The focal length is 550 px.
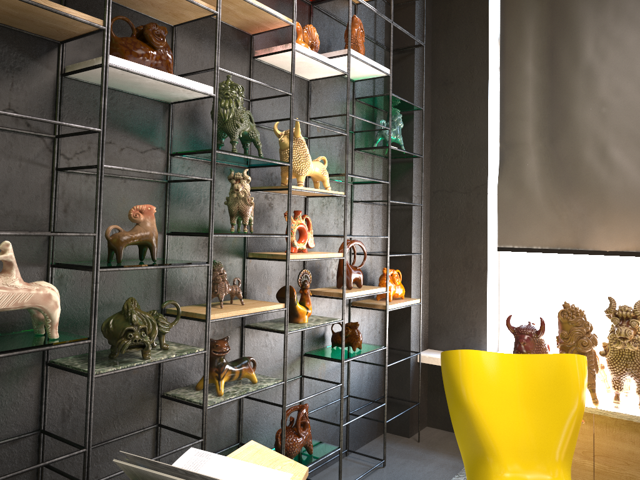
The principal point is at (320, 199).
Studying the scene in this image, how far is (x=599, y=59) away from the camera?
139 inches

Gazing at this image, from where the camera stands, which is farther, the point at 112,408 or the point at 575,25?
the point at 575,25

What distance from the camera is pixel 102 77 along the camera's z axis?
1.79 metres

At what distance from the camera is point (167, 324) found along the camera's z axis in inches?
83.2

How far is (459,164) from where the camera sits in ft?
13.2

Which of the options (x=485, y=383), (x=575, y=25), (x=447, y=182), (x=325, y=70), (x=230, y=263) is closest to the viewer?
(x=485, y=383)

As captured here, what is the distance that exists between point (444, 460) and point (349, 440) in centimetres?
61

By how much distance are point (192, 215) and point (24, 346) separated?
0.98m

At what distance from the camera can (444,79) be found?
413 centimetres

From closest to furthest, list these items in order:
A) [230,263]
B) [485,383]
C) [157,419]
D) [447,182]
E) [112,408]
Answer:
[112,408]
[157,419]
[485,383]
[230,263]
[447,182]

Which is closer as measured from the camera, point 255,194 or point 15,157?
point 15,157

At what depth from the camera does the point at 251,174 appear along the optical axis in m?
2.78

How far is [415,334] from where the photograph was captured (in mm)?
3915

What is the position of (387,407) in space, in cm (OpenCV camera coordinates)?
(48, 147, 392)

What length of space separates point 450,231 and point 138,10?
2.67 meters

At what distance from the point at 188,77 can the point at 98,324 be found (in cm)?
110

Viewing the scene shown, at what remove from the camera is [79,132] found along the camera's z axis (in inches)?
72.9

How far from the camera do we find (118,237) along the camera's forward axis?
1.95 meters

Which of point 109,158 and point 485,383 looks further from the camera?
point 485,383

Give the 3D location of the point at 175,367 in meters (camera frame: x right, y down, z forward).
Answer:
(-0.62, 0.72, 2.37)

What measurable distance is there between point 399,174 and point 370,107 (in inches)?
21.1

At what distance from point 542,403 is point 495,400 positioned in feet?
0.66

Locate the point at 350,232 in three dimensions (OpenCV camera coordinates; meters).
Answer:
(0.20, 0.21, 3.55)
